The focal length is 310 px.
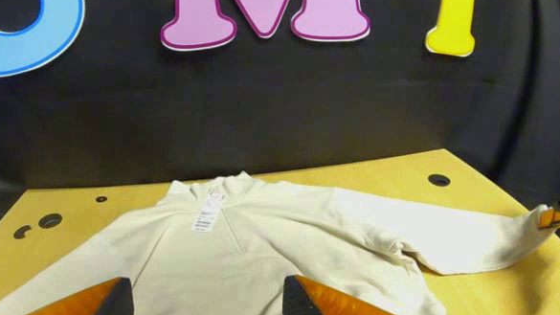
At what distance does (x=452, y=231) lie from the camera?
443 mm

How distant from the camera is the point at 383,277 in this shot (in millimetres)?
380

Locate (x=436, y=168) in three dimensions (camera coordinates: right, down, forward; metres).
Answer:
(0.391, 0.034, 0.692)

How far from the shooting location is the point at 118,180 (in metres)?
0.588

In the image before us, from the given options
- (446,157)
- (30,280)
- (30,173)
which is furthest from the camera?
(446,157)

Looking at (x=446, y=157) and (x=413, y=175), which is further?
(x=446, y=157)

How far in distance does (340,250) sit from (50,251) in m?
0.484

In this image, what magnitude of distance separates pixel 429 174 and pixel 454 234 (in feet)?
0.849

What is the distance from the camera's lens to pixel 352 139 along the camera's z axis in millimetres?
656

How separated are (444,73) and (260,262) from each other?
0.573m

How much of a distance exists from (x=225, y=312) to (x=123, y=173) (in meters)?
0.406

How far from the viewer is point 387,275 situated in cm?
38.4

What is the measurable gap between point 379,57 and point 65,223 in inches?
27.54

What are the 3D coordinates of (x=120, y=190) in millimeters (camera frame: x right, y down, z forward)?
(-343, 84, 597)

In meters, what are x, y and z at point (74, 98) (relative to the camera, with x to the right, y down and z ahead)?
(-0.346, -0.117, 0.428)

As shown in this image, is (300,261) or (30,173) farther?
(30,173)

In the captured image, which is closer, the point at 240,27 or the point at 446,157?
the point at 240,27

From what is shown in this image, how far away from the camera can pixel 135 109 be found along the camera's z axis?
0.482m

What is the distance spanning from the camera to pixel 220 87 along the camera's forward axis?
0.496m

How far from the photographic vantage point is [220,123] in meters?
0.548

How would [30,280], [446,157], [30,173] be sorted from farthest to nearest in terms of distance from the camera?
[446,157]
[30,173]
[30,280]

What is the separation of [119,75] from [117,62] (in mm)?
25

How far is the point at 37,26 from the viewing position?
319 mm
